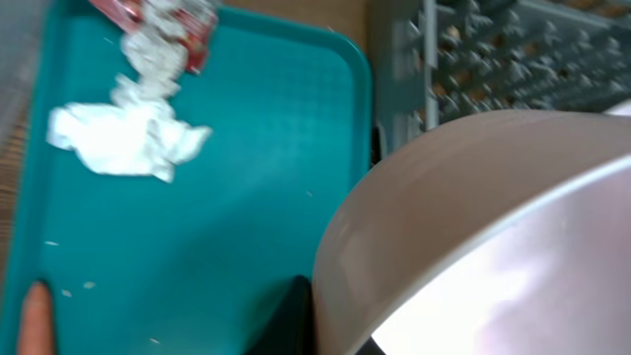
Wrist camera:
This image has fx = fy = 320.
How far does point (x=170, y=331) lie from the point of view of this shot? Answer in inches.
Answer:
11.3
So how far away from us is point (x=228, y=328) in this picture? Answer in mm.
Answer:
302
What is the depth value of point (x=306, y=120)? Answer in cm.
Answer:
34.3
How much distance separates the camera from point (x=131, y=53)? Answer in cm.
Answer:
27.6
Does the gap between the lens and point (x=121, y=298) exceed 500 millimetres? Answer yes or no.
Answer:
no
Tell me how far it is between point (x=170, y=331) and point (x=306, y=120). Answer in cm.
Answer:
24.0
